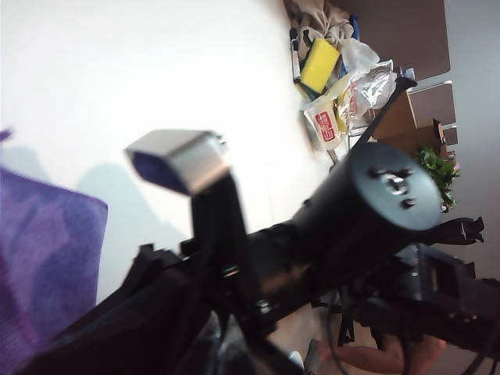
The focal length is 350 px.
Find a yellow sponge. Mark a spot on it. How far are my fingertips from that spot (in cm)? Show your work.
Where the fingertips would meet: pixel (221, 330), depth ≈ 9.5 cm
Yellow sponge: pixel (320, 64), depth ≈ 82.8 cm
Forward = object depth − fingertip depth = 82.8 − 9.5 = 73.3 cm
Right of the fingertips ≈ 15.8 cm
Down from the fingertips ≈ -32.7 cm
Distance = √(forward² + right² + down²) = √(73.3² + 15.8² + (-32.7)²) = 81.8 cm
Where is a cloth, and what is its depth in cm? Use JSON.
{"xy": [43, 266], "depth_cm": 25.2}
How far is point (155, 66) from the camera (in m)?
0.419
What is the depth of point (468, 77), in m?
2.672
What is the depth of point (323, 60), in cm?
82.9
